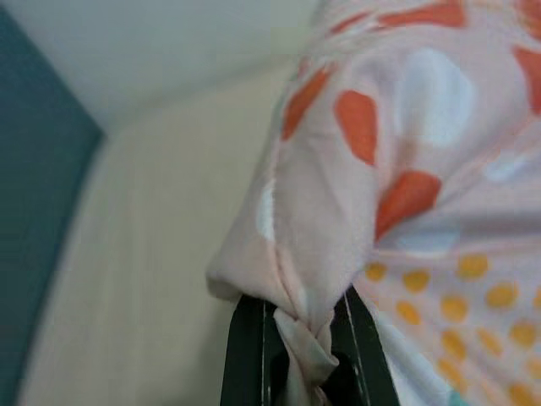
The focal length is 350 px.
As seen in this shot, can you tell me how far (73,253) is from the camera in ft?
1.711

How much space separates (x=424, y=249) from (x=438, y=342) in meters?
0.028

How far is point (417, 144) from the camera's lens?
105mm

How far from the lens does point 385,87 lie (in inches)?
4.01

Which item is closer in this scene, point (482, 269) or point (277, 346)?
point (277, 346)

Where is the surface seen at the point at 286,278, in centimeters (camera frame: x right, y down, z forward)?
(0.3, 1.6, 7.4)

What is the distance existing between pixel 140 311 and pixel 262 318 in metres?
0.426

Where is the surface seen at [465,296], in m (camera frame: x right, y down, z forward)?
(0.062, 0.030, 0.112)

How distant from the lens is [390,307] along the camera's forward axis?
4.27 inches

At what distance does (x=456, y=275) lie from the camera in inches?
4.46

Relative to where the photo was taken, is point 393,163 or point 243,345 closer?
point 243,345

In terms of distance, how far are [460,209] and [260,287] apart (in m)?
0.072

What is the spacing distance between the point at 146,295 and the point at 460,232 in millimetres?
428

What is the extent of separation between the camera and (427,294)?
11.2 centimetres

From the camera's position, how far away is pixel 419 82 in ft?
0.332

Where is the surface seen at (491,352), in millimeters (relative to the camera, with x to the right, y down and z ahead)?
(66, 45, 106)

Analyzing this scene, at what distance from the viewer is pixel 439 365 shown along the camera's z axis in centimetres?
9.9

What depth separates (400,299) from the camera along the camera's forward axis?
0.110 metres

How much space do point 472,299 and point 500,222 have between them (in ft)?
0.088

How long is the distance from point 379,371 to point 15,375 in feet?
1.585

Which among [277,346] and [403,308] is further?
[403,308]
